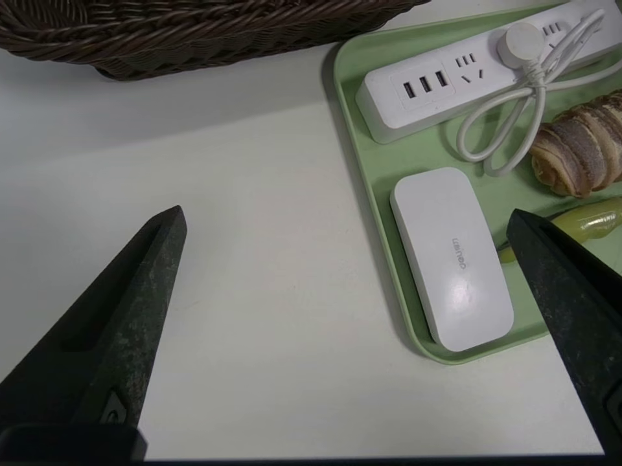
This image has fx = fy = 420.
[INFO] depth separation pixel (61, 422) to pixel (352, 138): 26.1 centimeters
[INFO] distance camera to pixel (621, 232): 34.4 centimeters
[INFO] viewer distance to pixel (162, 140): 31.7 centimeters
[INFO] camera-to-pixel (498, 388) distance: 31.2 centimeters
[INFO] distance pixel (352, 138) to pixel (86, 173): 20.0 centimeters
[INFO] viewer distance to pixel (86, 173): 30.7 centimeters
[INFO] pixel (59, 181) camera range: 30.4 centimeters
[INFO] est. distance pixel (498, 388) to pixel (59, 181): 36.0 centimeters
